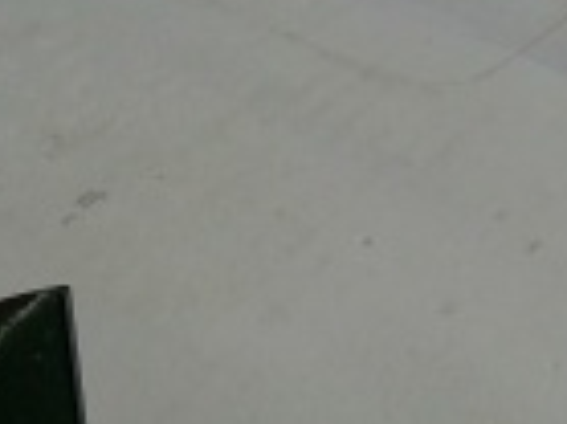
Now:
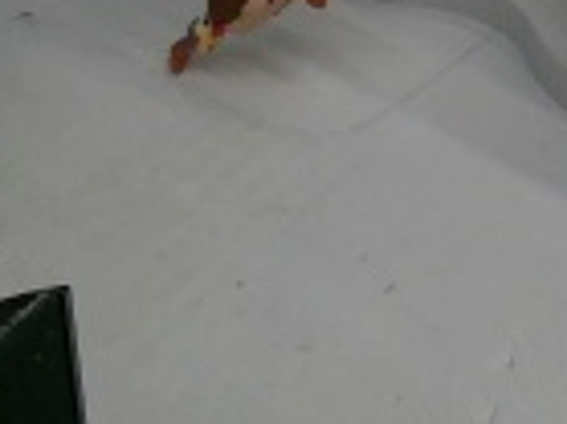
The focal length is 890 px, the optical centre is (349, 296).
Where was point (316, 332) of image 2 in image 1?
[456, 293]
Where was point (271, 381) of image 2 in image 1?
[412, 346]
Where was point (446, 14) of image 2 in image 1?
out of view
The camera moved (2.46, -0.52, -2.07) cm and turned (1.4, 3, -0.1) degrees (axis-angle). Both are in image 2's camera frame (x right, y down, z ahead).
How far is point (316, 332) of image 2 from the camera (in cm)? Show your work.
Same point in image 1: (456, 293)
Lens distortion: small
Corrected for the turn = (456, 293) rotated by (-1.4, -3, 0.1) degrees = (409, 315)
Shift in x = 409 − 316 = 93 px
Pixels from centre = 409 − 349 = 60 px
Depth = (focal length × move right − pixels from centre × move ahead) ÷ shift = (890 × 2.46 − 60 × (-2.07)) ÷ 93 = (2189.4 − (-124.2)) ÷ 93 = 2313.6 ÷ 93 = 24.9 cm
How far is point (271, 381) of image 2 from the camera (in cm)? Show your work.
Same point in image 1: (412, 346)
Lens distortion: small
Corrected for the turn = (412, 346) rotated by (-1.4, -3, 0.1) degrees = (365, 368)
Shift in x = 365 − 271 = 94 px
Pixels from centre = 365 − 349 = 16 px
Depth = (focal length × move right − pixels from centre × move ahead) ÷ shift = (890 × 2.46 − 16 × (-2.07)) ÷ 94 = (2189.4 − (-33.12)) ÷ 94 = 2222.52 ÷ 94 = 23.6 cm
